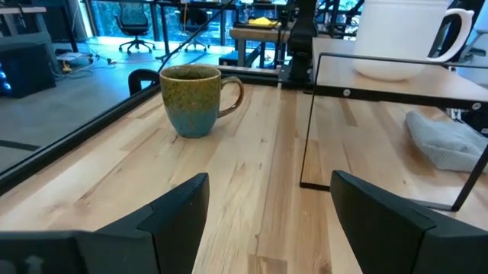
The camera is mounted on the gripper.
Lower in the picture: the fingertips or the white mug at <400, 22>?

the fingertips

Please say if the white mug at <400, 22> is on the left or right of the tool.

right

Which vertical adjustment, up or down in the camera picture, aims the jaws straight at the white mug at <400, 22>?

up

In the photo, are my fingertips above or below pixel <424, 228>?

above

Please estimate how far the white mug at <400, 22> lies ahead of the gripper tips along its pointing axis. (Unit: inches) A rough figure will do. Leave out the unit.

8

